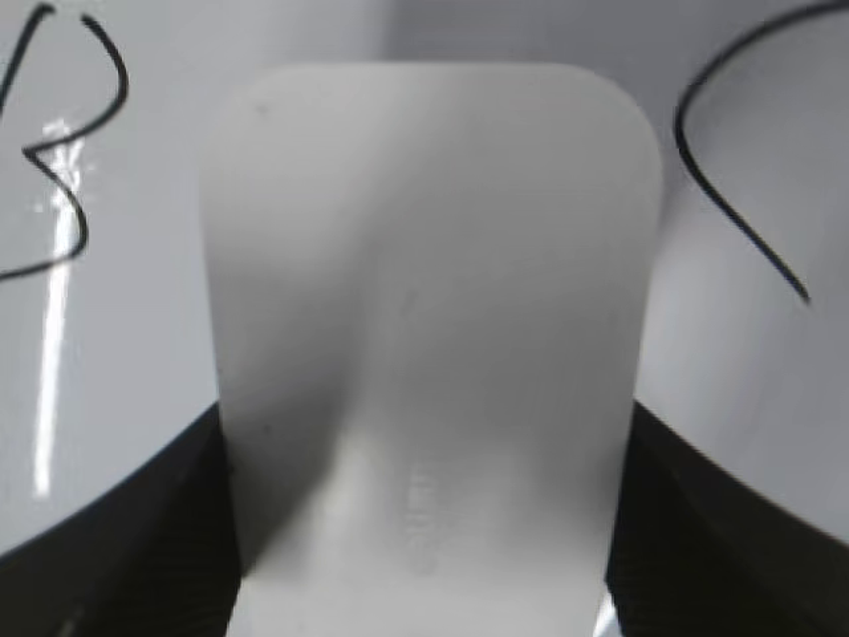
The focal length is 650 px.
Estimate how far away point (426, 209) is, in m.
0.087
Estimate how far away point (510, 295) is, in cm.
9.0
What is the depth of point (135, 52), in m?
0.167
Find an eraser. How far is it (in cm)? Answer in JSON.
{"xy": [426, 291], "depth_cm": 9.0}
